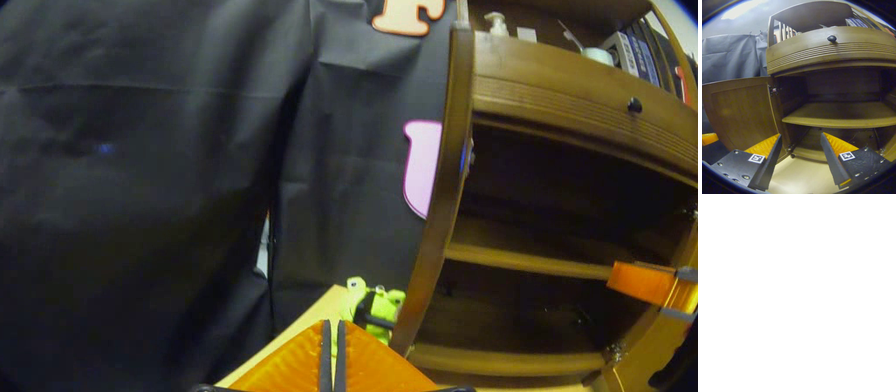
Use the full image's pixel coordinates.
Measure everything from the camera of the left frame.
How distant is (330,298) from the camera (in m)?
0.855

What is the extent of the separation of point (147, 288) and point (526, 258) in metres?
0.712

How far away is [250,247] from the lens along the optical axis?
0.722m

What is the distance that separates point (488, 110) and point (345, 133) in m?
0.472

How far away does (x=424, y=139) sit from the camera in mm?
721

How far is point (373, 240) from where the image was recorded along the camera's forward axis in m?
0.837

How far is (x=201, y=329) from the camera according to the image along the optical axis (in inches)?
25.12

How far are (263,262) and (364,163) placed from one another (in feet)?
1.487

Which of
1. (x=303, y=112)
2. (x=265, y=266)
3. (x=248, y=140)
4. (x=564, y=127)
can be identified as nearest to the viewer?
(x=564, y=127)

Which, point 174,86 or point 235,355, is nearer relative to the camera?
point 174,86

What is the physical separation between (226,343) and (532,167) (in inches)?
42.28

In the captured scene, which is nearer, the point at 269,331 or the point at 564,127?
the point at 564,127

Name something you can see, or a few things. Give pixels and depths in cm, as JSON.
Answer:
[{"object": "green frog toy", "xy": [384, 305], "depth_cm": 57.7}]

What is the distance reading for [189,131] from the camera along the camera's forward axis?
42.0cm

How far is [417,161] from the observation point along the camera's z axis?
743 millimetres

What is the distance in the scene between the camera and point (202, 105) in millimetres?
428

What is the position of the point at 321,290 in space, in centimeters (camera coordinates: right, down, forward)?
(-9.2, 36.8, 90.2)

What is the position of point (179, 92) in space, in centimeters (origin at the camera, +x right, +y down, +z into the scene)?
(-28.7, -20.2, 38.3)
